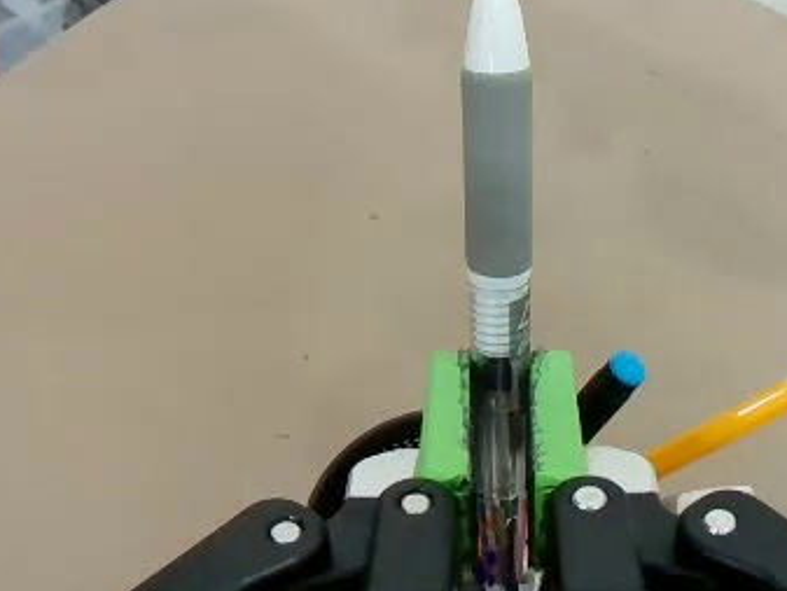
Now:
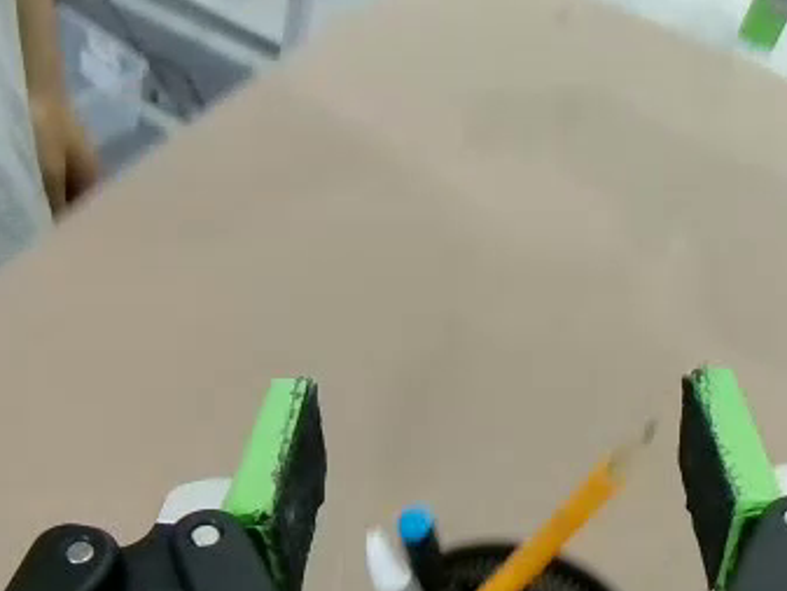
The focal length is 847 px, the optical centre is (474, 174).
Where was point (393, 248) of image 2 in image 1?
[312, 140]
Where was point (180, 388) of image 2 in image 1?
[72, 290]
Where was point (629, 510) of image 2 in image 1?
hidden
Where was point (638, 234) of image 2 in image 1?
[580, 131]
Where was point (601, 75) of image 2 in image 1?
out of view
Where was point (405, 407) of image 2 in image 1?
[324, 309]
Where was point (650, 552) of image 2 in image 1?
hidden
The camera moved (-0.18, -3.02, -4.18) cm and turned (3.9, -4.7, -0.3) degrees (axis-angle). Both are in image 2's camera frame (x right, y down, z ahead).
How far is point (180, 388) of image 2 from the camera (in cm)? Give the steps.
In image 1: (72, 290)
Lens distortion: too large to triangulate
Estimated depth ≈ 36.0 cm
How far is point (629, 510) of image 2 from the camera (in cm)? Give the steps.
In image 1: hidden, so can't triangulate
Estimated depth ≈ 36.5 cm
